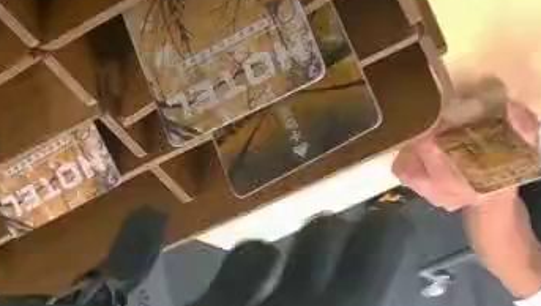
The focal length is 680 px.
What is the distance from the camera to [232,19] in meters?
0.210

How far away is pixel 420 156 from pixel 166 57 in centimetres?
33.9

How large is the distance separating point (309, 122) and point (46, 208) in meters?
0.107

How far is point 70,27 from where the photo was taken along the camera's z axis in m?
0.201

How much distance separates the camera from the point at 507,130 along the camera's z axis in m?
0.518

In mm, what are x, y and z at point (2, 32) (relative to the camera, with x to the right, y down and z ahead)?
(-83, -37, 214)

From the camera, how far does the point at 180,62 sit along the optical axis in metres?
0.214

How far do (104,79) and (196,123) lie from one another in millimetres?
39

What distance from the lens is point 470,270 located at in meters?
3.464

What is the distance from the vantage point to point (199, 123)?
21.2cm

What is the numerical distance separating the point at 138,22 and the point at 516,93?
381 millimetres

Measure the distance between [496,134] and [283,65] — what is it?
0.354 m

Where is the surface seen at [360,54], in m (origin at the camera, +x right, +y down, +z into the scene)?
(0.028, -0.030, 0.214)

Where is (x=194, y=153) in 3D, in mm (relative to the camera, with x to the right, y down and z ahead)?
(-28, 1, 257)

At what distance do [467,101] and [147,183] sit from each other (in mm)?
323

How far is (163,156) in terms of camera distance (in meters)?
0.232

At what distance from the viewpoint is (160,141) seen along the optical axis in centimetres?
23.4

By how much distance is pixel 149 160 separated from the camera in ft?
0.769
